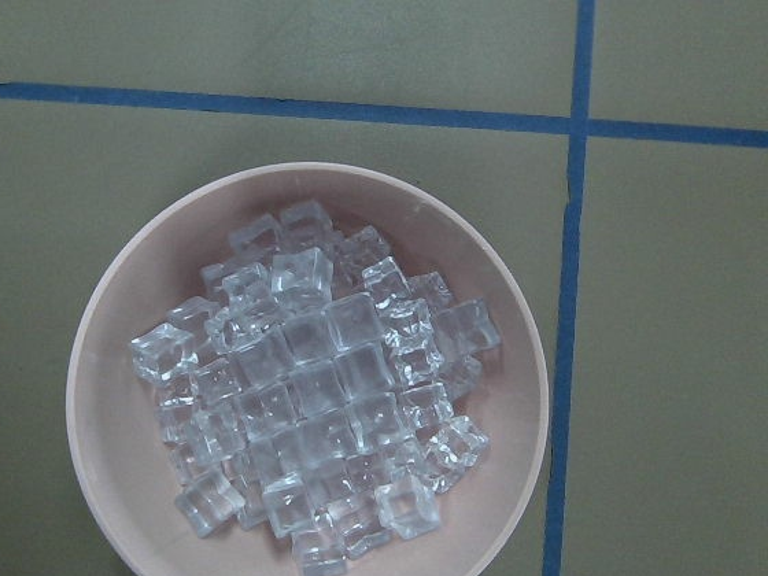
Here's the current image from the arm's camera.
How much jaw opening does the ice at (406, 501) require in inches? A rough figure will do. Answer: 1 in
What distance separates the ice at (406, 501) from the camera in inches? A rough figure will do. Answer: 12 in
